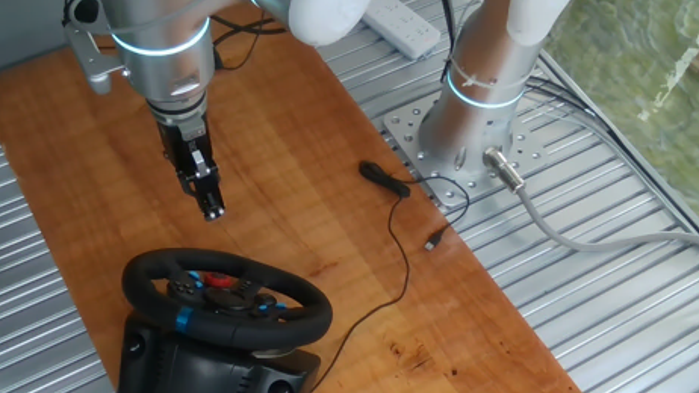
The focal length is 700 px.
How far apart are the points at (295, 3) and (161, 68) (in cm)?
16.4
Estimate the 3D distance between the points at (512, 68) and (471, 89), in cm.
7.4
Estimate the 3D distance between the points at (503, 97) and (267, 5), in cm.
53.4
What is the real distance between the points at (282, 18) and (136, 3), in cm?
13.2
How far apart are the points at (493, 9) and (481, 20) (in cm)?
3.5
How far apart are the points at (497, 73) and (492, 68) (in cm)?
1.1
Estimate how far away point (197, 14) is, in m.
0.673
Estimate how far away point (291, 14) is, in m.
0.630
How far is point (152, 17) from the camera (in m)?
0.643
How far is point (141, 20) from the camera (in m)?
0.646
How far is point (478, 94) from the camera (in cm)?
106.6
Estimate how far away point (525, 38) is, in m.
0.961
